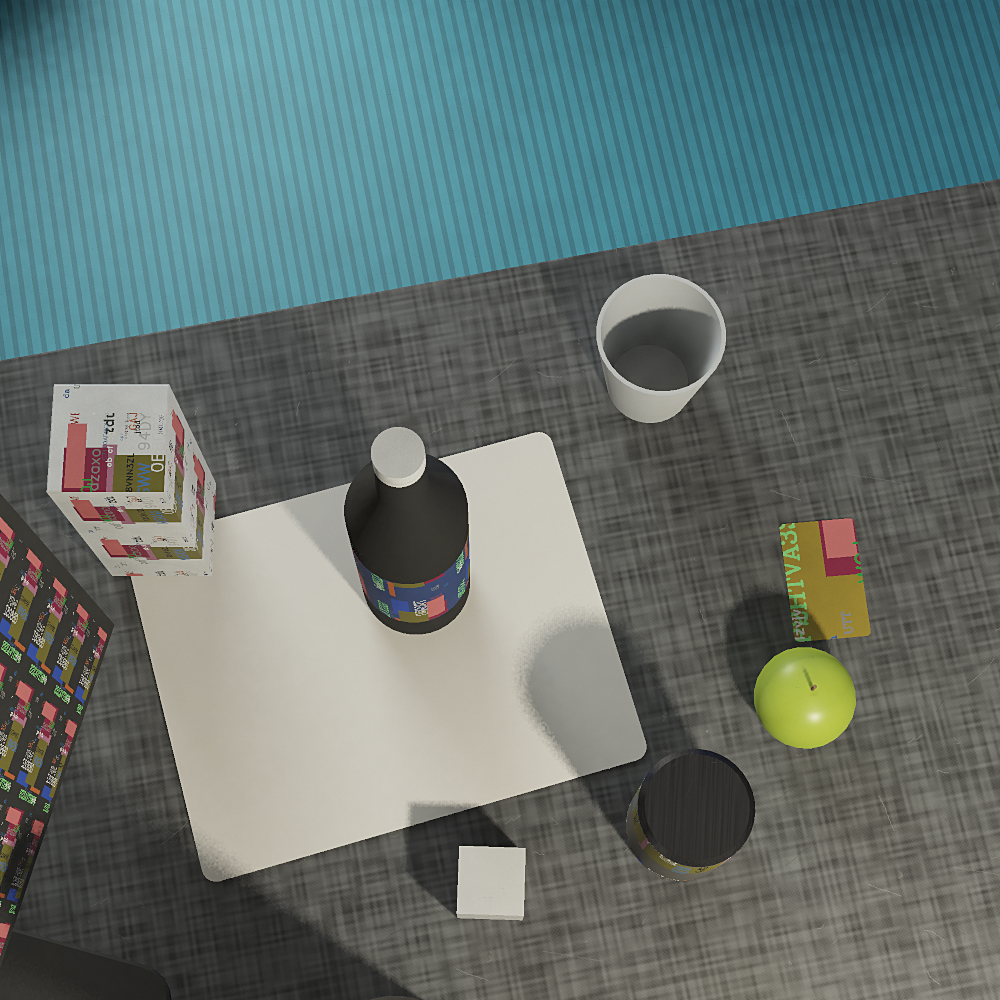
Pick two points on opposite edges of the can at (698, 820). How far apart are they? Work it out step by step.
Real span: about 7.2 cm
Edge pixels: (642, 783), (739, 848)
Span in the image = sqrt((739 - 642)^2 + (848 - 783)^2) = 117 px
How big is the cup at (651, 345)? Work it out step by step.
Real span: about 10.0 cm
Edge pixels: (609, 395), (700, 288)
Span in the image = sqrt((700 - 609)^2 + (395 - 288)^2) = 140 px
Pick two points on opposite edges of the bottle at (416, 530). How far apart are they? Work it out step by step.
Real span: about 7.3 cm
Edge pixels: (348, 532), (468, 529)
Span in the image = sqrt((468 - 348)^2 + (532 - 529)^2) = 120 px
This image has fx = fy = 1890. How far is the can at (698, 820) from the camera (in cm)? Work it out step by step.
Distance from the camera = focal length * real span / span in the image = 1890 * 7.2 / 117 = 116.3 cm
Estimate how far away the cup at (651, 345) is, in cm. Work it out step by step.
Distance from the camera = focal length * real span / span in the image = 1890 * 10.0 / 140 = 135.0 cm
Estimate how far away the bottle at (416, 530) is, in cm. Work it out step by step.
Distance from the camera = focal length * real span / span in the image = 1890 * 7.3 / 120 = 115.0 cm
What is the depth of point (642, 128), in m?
2.113
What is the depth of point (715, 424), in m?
1.368
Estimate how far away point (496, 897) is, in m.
1.230
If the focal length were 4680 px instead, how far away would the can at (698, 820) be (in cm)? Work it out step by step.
Distance from the camera = focal length * real span / span in the image = 4680 * 7.2 / 117 = 288.0 cm
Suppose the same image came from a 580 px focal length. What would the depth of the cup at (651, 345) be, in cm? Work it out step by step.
Distance from the camera = focal length * real span / span in the image = 580 * 10.0 / 140 = 41.4 cm
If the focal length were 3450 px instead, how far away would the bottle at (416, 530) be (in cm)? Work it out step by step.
Distance from the camera = focal length * real span / span in the image = 3450 * 7.3 / 120 = 209.9 cm
